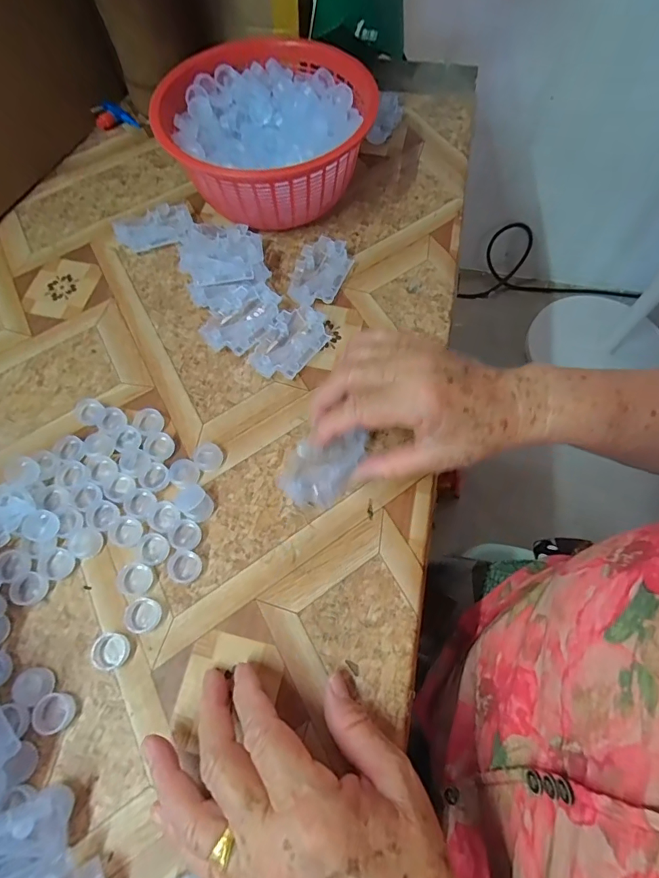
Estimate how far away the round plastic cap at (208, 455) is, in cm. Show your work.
Opposite edges: (192, 457), (224, 457)
Physical span ≈ 2.3 cm
Apparent span = 224 - 192 = 32 px
Focal length ≈ 450 px
Depth = focal length × physical span / apparent span = 450 × 2.3 / 32 = 32.3 cm
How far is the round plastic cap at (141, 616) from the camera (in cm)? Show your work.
Opposite edges: (124, 616), (162, 616)
Physical span ≈ 2.4 cm
Apparent span = 162 - 124 = 38 px
Depth = focal length × physical span / apparent span = 450 × 2.4 / 38 = 28.4 cm
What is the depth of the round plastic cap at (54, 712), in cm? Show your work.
Opposite edges: (31, 714), (76, 714)
Physical span ≈ 2.6 cm
Apparent span = 76 - 31 = 45 px
Depth = focal length × physical span / apparent span = 450 × 2.6 / 45 = 26.0 cm
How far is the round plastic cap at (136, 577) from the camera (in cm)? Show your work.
Opposite edges: (117, 579), (154, 579)
Physical span ≈ 2.4 cm
Apparent span = 154 - 117 = 37 px
Depth = focal length × physical span / apparent span = 450 × 2.4 / 37 = 29.2 cm
